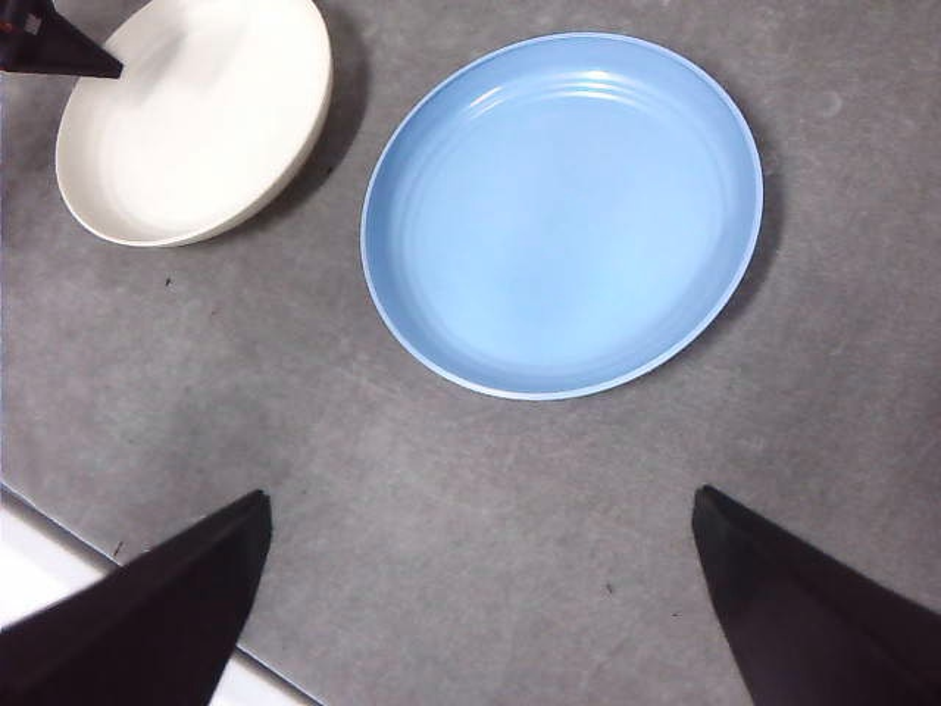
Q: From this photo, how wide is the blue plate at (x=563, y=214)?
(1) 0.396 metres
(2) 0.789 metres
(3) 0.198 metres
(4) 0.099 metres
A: 3
